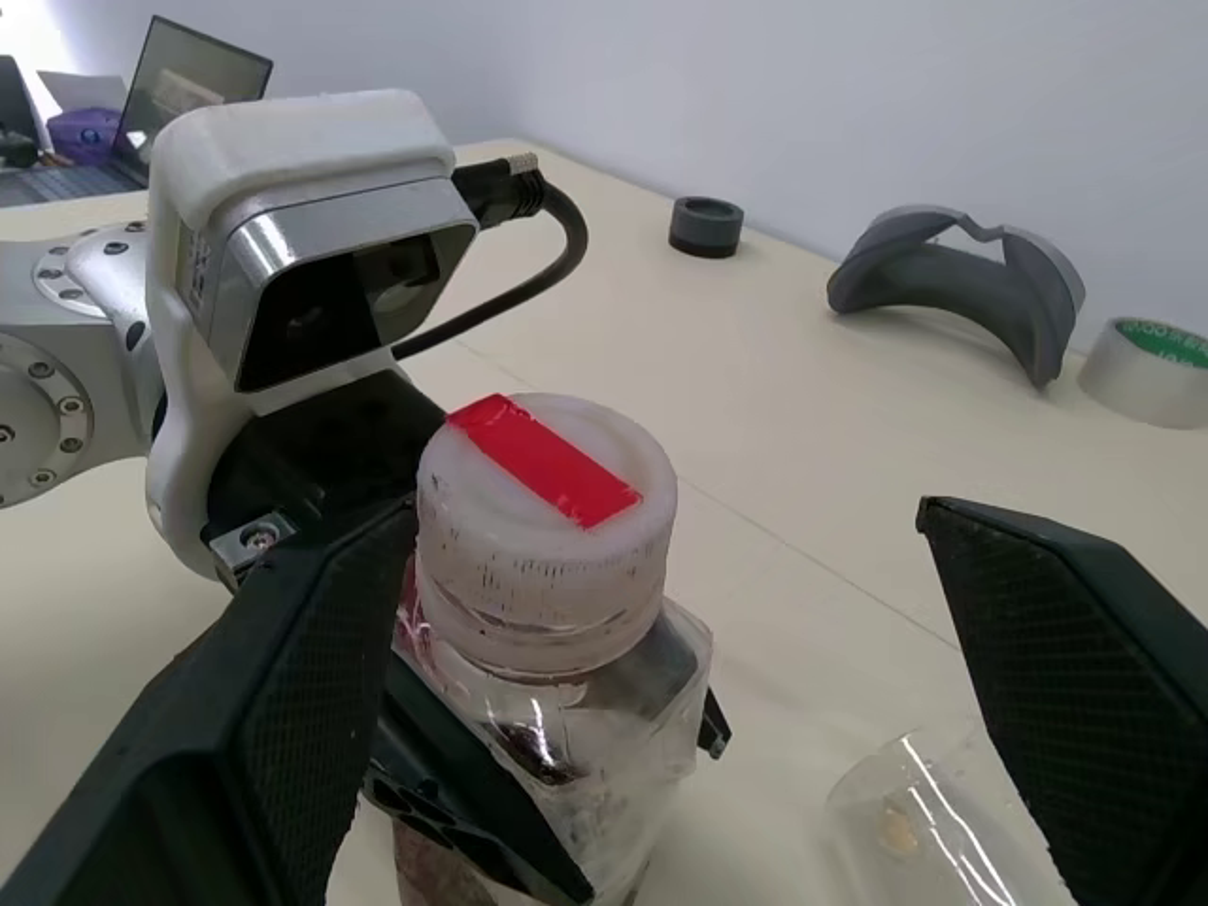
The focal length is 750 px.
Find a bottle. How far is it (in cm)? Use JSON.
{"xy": [538, 623], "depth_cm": 10.7}
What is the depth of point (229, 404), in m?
0.148
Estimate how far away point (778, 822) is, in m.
0.239
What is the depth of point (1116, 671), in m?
0.065
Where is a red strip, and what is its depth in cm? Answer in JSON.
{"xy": [555, 470], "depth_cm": 11.5}
